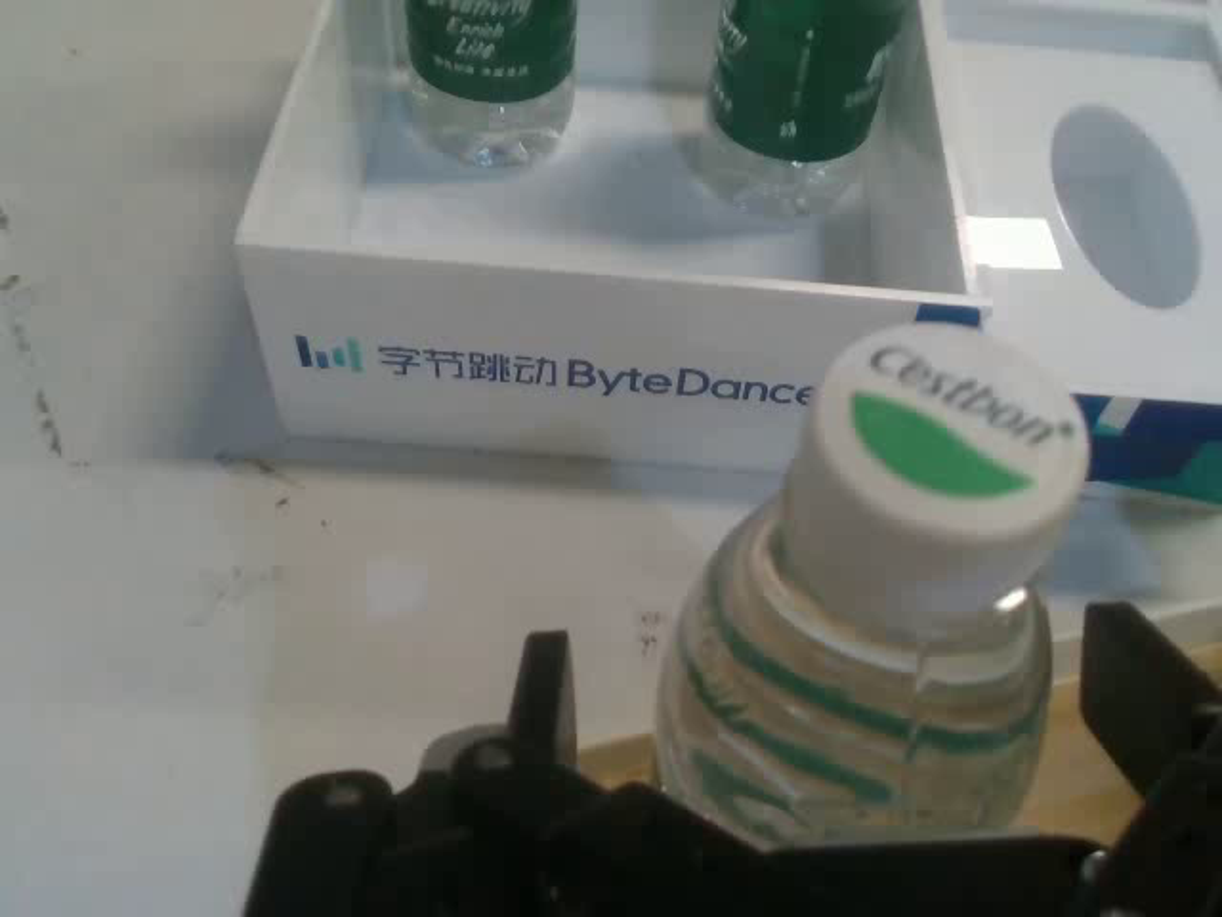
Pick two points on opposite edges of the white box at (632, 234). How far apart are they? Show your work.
Actual span ~ 22.8 cm
Opposite edges: (239, 234), (1072, 234)
Span in the image = 1072 - 239 = 833 px
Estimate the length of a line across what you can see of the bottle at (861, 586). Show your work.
Actual span ~ 4.9 cm
Opposite edges: (710, 562), (1045, 617)
Span in the image = sqrt((1045 - 710)**2 + (617 - 562)**2) = 339 px
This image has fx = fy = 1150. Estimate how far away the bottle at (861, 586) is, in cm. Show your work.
Depth = focal length * actual span / span in the image = 1150 * 4.9 / 339 = 16.6 cm
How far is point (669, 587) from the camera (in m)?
0.334
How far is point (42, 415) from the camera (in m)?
0.356
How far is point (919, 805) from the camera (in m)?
0.165
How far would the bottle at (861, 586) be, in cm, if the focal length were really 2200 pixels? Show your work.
Depth = focal length * actual span / span in the image = 2200 * 4.9 / 339 = 31.8 cm
